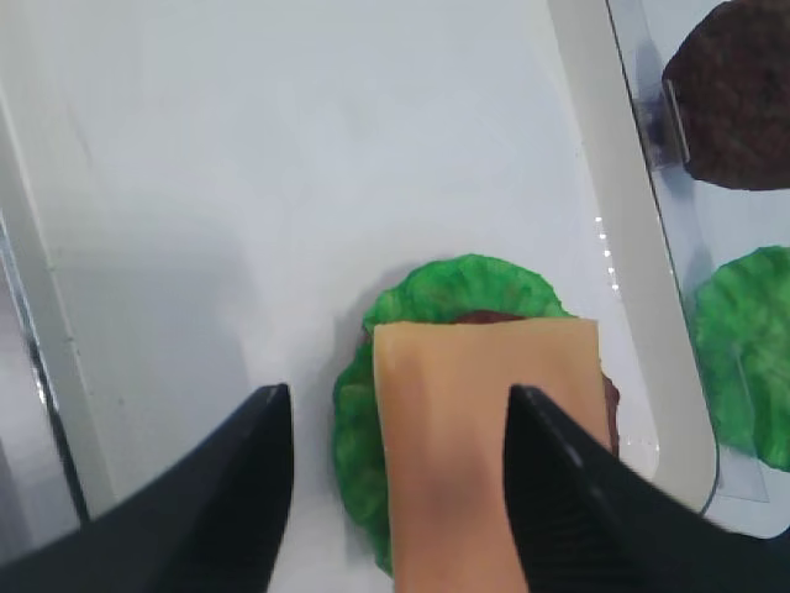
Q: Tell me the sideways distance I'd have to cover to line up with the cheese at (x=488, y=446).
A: Right by 27 mm.
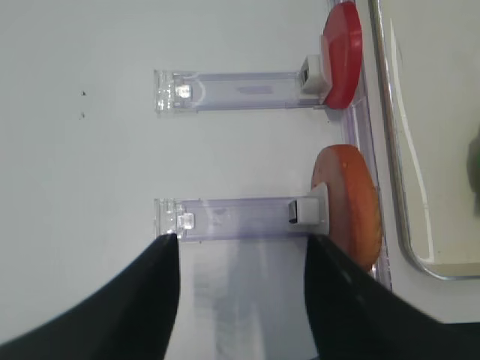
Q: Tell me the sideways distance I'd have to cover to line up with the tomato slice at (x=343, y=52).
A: Right by 74 mm.
